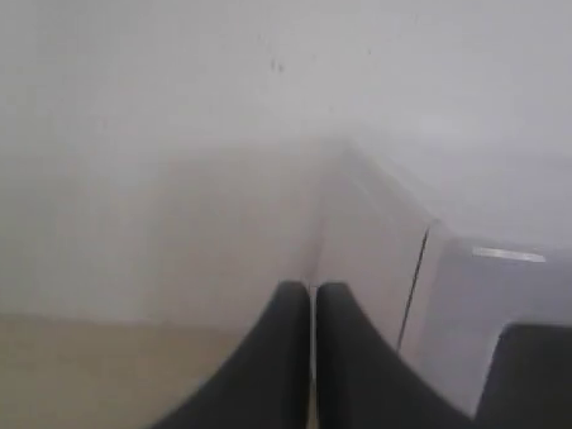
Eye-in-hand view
What's the depth of the microwave located at (548, 294) in this frame in inches?
=> Approx. 14.7 inches.
Give me the range from the camera to the point at (201, 377). (in inches)
=> Approx. 24.6 inches.
How far into the scene is the point at (55, 155), counting from the camera in inches?
=> Approx. 24.2 inches.
